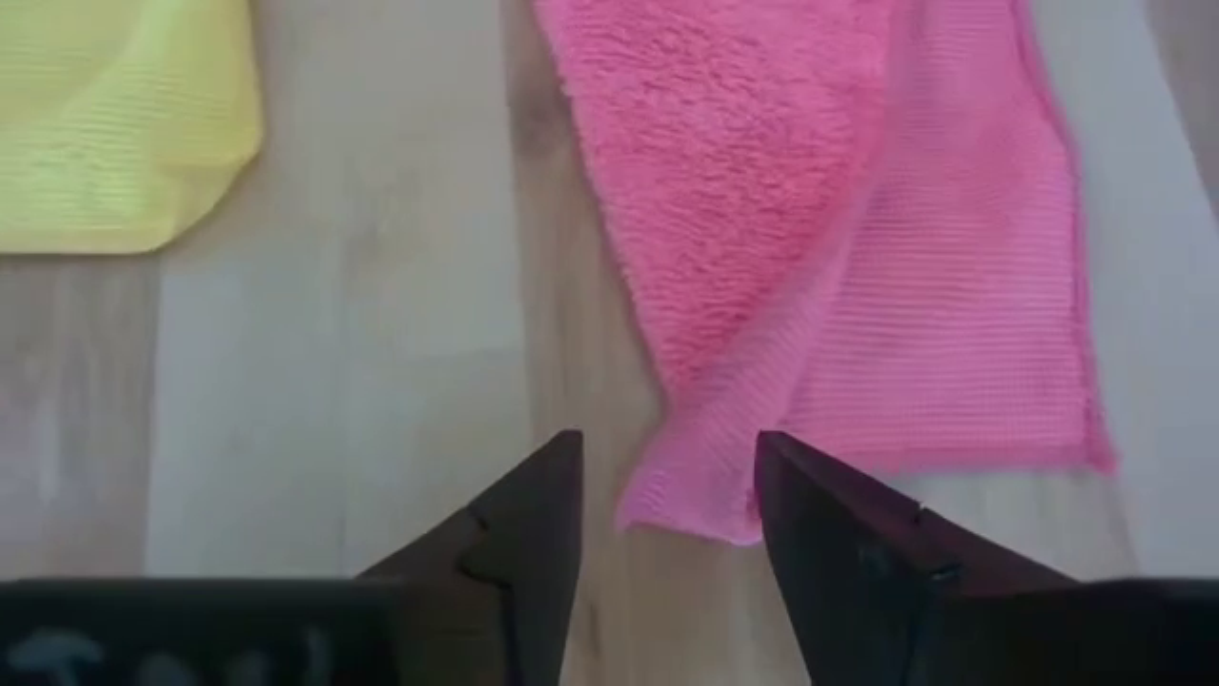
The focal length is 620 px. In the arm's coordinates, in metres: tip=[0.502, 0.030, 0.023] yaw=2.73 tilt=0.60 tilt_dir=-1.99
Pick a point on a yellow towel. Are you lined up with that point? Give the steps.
Yellow towel: pixel (128, 75)
Going straight down, the gripper lands at: (660, 462)
Error right in the picture ≈ -0.128 m
Error up in the picture ≈ 0.091 m
Picture right, in the arm's axes = (cos(yaw), sin(yaw)) = (cos(2.73), sin(2.73)) = (-0.916, 0.400)
Picture up, in the arm's axes = (-sin(yaw), cos(yaw)) = (-0.400, -0.916)
Move = error right × picture right + error up × picture up = -0.128 × (-0.916, 0.400) + 0.091 × (-0.400, -0.916) = (0.081, -0.135) m
Goal = tip + move = (0.502, 0.030) + (0.081, -0.135) = (0.583, -0.105) m
Distance to move = √(0.081² + (-0.135)²) = 0.157 m
Lined up (within 0.02 m)? 0.157 ≥ 0.02, so no
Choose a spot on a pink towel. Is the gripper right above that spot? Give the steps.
Pink towel: pixel (823, 136)
Going straight down, the gripper lands at: (660, 462)
Error right in the picture ≈ 0.042 m
Error up in the picture ≈ 0.079 m
Picture right, in the arm's axes = (cos(yaw), sin(yaw)) = (cos(2.73), sin(2.73)) = (-0.916, 0.400)
Picture up, in the arm's axes = (-sin(yaw), cos(yaw)) = (-0.400, -0.916)
Move = error right × picture right + error up × picture up = 0.042 × (-0.916, 0.400) + 0.079 × (-0.400, -0.916) = (-0.070, -0.056) m
Goal = tip + move = (0.502, 0.030) + (-0.070, -0.056) = (0.432, -0.026) m
Distance to move = √((-0.070)² + (-0.056)²) = 0.090 m
Lined up (within 0.02 m)? 0.090 ≥ 0.02, so no
